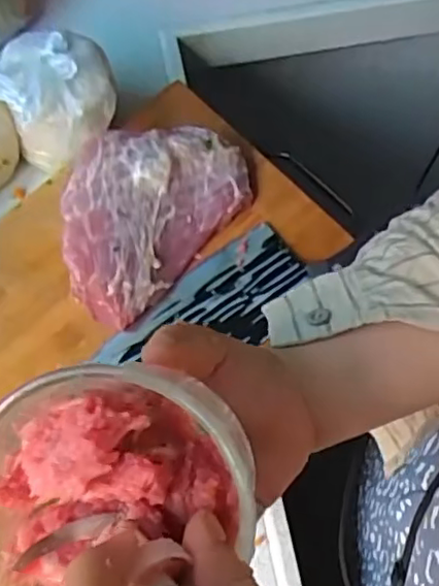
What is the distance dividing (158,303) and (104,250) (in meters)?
0.057

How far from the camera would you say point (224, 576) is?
0.176 m

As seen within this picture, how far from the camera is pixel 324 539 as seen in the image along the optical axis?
27.42 inches

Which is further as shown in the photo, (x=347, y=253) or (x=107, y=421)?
(x=347, y=253)

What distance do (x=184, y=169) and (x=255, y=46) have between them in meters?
0.209

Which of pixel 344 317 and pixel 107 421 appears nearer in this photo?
pixel 107 421

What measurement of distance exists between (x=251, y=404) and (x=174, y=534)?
93 mm

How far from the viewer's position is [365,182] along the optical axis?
990 millimetres

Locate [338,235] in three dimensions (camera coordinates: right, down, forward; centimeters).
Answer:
(9.3, -4.2, 51.7)

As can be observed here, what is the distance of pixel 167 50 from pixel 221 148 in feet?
0.525

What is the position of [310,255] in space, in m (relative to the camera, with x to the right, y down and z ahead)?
(0.071, -0.027, 0.515)

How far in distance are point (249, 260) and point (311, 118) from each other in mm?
377

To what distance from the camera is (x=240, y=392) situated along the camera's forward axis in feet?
0.916

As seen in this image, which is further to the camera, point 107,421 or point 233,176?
point 233,176

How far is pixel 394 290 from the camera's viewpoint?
30.9 centimetres

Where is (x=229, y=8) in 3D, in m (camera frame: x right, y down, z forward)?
(0.009, -0.248, 0.626)

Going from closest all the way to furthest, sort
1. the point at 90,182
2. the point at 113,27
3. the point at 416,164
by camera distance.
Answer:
the point at 90,182, the point at 113,27, the point at 416,164

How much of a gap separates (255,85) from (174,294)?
12.56 inches

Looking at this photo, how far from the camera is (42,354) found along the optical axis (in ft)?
1.572

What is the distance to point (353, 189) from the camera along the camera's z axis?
99.6 cm

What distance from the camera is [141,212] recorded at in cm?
48.4

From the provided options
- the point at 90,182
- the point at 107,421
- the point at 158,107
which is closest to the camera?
the point at 107,421

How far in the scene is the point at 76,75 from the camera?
1.628ft
